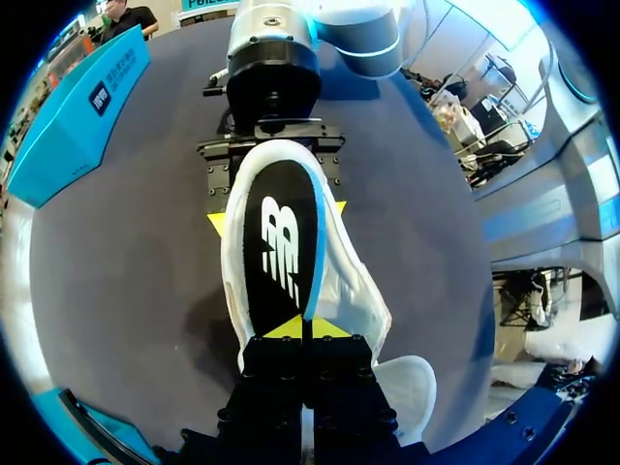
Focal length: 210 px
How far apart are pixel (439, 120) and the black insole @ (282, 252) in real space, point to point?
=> approx. 85.6 in
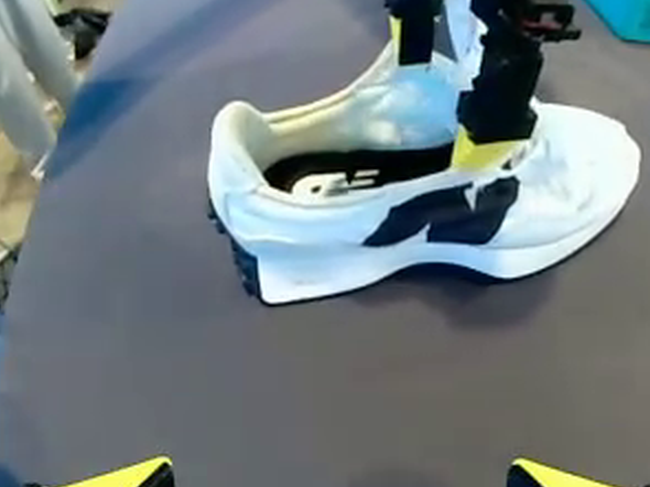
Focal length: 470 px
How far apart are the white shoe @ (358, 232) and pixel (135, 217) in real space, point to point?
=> approx. 8.4 in
